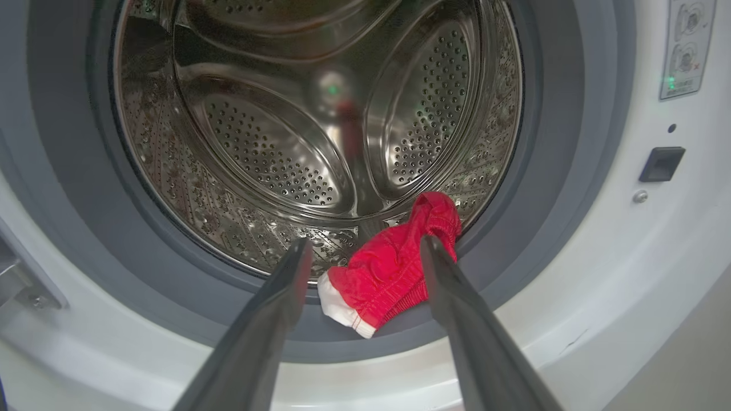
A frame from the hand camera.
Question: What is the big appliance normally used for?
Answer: It is normally used for washing clothes.

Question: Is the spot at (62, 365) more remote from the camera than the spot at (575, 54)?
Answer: Yes.

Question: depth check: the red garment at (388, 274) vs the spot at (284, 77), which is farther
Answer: Probably the spot at (284, 77).

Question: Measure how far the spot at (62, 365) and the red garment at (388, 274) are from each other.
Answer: Somewhere around 26 cm.

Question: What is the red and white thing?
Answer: It is a piece of fabric, likely a small garment.

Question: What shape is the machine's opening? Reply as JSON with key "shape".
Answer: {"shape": "round"}

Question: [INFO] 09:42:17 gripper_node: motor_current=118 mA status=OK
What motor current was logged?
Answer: The logged motor current was 118 mA.

